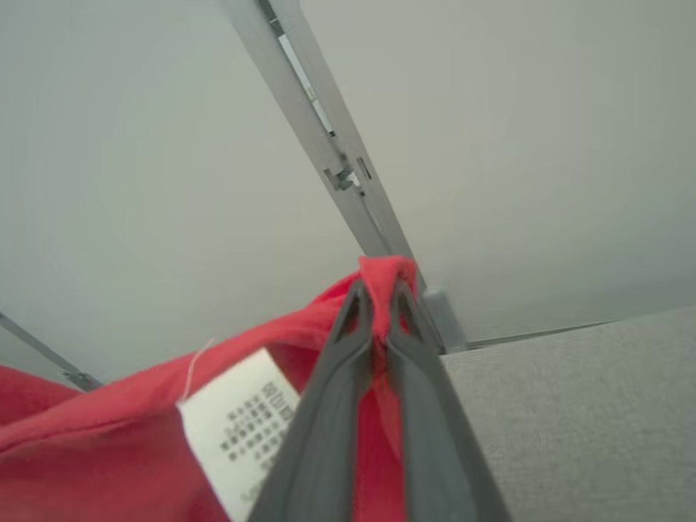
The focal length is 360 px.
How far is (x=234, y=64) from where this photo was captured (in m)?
0.449

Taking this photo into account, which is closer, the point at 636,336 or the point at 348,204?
the point at 636,336

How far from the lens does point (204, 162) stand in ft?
1.779

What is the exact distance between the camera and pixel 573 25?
1.153 feet

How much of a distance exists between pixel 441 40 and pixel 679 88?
0.265 metres

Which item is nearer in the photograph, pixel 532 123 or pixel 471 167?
pixel 532 123

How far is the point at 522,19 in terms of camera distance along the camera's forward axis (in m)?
0.358

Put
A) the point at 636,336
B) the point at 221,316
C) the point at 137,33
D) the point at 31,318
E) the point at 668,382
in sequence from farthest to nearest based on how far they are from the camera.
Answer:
the point at 31,318 > the point at 221,316 > the point at 137,33 > the point at 636,336 > the point at 668,382

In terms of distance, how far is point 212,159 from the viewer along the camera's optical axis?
0.538 metres

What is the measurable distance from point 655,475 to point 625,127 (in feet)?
1.215

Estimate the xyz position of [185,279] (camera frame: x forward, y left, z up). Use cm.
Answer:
(71.2, 31.3, -3.6)

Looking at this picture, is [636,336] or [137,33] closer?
[636,336]

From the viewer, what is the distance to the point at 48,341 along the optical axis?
38.31 inches

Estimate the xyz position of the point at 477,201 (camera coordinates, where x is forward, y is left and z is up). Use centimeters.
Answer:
(49.2, -18.1, 8.2)

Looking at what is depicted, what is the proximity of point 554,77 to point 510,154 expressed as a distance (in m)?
0.094

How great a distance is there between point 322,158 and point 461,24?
231mm

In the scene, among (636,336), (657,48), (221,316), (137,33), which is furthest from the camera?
(221,316)

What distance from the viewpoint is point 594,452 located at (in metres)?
0.234

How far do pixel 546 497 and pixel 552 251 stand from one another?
0.374m

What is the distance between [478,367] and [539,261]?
0.274m

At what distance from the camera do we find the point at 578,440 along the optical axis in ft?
0.800

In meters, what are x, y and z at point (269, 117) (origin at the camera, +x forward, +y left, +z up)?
(0.481, 0.104, 0.191)

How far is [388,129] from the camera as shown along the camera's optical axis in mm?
458
